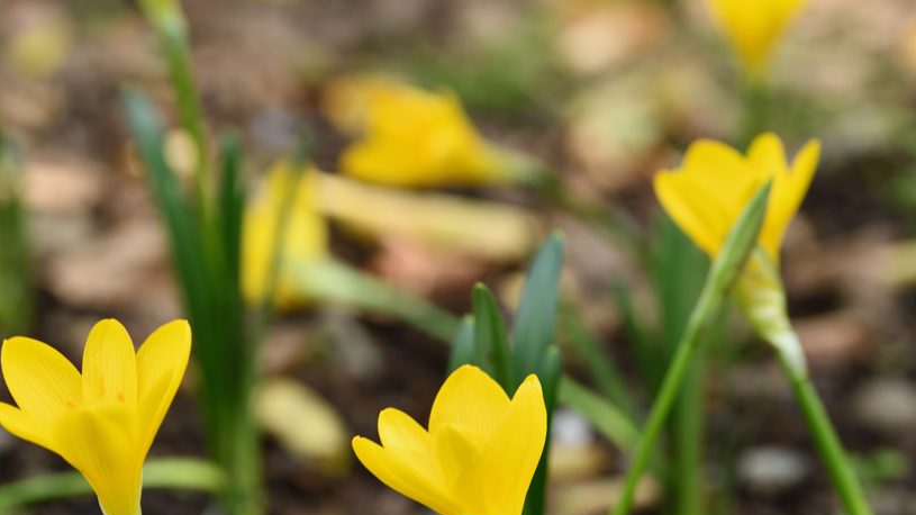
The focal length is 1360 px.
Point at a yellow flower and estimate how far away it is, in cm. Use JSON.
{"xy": [724, 202], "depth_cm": 25.0}
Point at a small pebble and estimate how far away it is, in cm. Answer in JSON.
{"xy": [772, 469], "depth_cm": 39.6}
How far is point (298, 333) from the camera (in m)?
0.45
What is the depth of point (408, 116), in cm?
36.3
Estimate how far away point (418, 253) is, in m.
0.48
